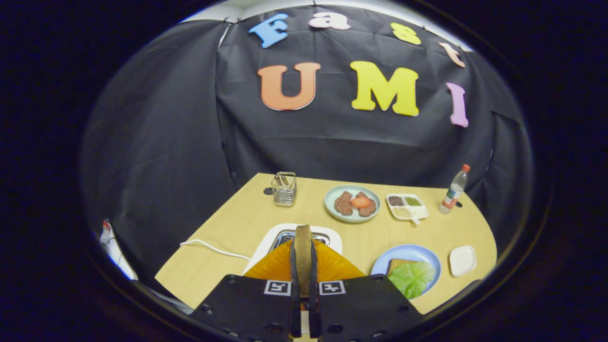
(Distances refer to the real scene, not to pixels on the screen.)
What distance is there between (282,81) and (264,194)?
62.5 centimetres

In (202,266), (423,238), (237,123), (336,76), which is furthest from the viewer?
(237,123)

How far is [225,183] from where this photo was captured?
84.0 centimetres

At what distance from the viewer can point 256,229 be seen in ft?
1.356

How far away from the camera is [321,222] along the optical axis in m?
0.454

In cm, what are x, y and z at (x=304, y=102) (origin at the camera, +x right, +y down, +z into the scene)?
(-2.0, -39.7, 65.8)

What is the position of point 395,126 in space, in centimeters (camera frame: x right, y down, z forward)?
(42.9, -27.3, 62.9)

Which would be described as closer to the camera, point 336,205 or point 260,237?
point 260,237

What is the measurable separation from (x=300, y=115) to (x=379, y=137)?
1.330 ft

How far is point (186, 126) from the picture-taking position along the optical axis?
1.735 ft

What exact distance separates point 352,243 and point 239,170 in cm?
76.4

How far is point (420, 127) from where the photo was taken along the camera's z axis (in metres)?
0.589

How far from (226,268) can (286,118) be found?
73.4 centimetres

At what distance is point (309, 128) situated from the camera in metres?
0.710

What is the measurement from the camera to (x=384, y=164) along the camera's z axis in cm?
71.9

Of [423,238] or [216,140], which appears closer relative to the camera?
[423,238]

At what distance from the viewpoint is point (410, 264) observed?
9.06 inches
